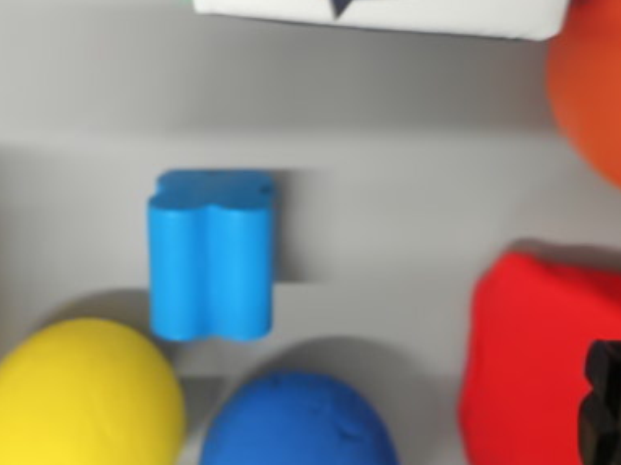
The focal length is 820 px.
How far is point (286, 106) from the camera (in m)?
0.252
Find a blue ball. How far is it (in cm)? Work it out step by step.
Location: (297, 452)
Edge pixels: (203, 449), (393, 449)
Size in pixels = 393 - 203 = 190 px
True size ≈ 5.6 cm
Depth = focal length × true size / size in pixels = 820 × 5.6 / 190 = 24.2 cm
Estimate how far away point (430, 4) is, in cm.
16.5
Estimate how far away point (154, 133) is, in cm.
25.6
